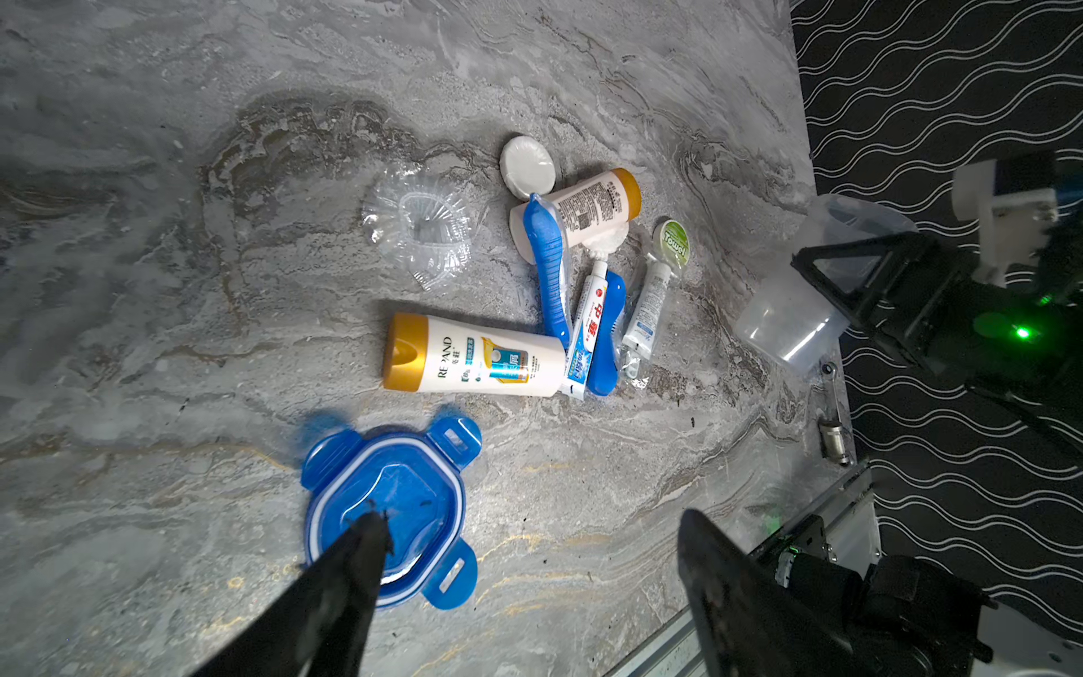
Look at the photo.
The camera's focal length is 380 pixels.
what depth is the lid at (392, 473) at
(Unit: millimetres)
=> Depth: 219 millimetres.
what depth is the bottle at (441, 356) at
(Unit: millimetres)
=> Depth: 221 millimetres.
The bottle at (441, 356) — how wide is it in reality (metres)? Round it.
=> 0.04 metres wide.
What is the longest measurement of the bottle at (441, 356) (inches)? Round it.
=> 5 inches end to end.
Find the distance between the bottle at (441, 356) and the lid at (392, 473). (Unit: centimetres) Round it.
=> They're about 7 centimetres apart.
